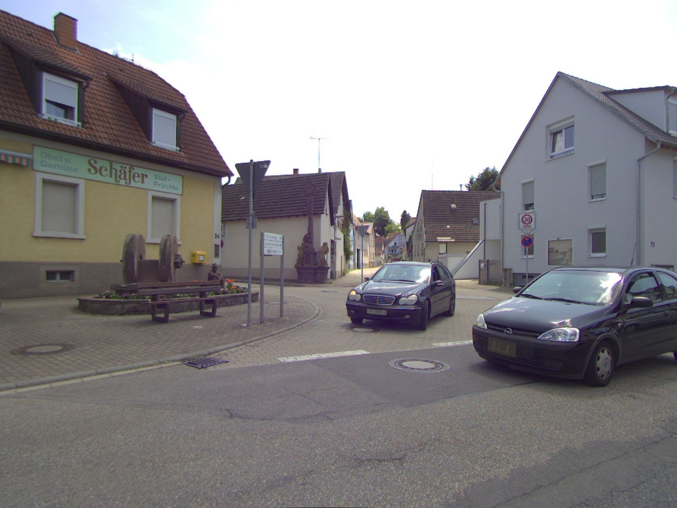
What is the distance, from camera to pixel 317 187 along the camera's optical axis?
80.5 ft

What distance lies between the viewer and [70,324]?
7.66 m

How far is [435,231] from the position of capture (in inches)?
1765

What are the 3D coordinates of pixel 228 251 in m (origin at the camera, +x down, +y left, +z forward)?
(-0.16, 7.58, 28.43)

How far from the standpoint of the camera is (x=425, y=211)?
155ft

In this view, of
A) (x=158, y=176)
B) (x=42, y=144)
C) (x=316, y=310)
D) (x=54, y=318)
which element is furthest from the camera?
(x=158, y=176)

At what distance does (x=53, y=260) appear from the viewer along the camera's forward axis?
12.4 metres

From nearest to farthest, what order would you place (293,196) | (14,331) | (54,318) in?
(14,331) < (54,318) < (293,196)

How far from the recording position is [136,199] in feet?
47.7

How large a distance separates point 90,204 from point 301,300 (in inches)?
297

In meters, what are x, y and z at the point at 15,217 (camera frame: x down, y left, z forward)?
(-1.00, 9.23, 11.68)

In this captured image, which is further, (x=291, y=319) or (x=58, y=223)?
(x=58, y=223)

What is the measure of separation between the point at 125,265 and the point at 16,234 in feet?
13.5

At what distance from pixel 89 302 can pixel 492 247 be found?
109ft

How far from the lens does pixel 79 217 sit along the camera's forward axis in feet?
42.8

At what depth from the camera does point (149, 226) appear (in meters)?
15.2

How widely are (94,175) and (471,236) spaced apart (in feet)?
124

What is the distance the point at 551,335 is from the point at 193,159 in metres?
14.4

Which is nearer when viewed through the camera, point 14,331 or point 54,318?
point 14,331

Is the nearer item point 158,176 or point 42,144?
point 42,144

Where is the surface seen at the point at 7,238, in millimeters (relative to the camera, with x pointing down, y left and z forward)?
(-412, 9348, 11525)

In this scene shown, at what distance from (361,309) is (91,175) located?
33.9 feet

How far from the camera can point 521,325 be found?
19.0 ft
